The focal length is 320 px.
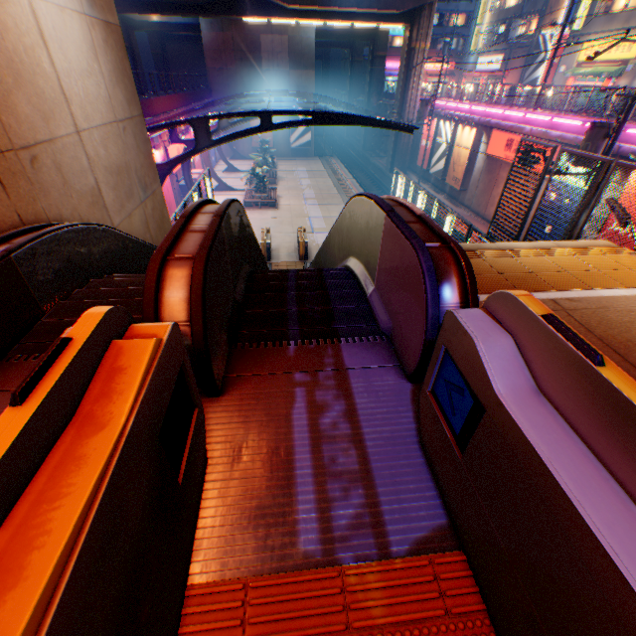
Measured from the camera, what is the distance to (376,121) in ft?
47.0

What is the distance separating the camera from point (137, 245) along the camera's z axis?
552 centimetres

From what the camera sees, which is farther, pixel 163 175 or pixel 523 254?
pixel 163 175

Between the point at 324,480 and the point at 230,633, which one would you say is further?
the point at 324,480

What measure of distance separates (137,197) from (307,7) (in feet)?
99.5

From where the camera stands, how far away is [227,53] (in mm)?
35125

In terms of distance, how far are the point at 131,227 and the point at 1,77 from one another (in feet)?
9.90

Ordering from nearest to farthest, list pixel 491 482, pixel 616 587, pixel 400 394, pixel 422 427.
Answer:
pixel 616 587, pixel 491 482, pixel 422 427, pixel 400 394

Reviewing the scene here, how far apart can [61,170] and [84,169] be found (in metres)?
0.61

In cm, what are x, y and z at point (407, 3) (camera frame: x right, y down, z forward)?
(756, -2644, 2673)

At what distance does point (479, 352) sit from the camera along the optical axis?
58.8 inches

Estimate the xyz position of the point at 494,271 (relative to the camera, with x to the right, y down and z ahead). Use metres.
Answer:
(2.40, -0.63, 4.32)

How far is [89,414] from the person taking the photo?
112cm

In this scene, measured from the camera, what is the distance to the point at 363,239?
3.99m

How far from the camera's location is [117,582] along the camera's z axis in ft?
3.19

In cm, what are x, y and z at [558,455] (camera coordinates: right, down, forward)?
(88, 50, 116)

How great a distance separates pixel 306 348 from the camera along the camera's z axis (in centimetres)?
296

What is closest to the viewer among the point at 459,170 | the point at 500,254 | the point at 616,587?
the point at 616,587

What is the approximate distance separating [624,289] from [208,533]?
527 centimetres

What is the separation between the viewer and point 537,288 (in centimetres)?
399

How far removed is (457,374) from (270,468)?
1304 mm

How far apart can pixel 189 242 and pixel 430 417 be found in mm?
2278

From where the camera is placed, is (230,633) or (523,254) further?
(523,254)
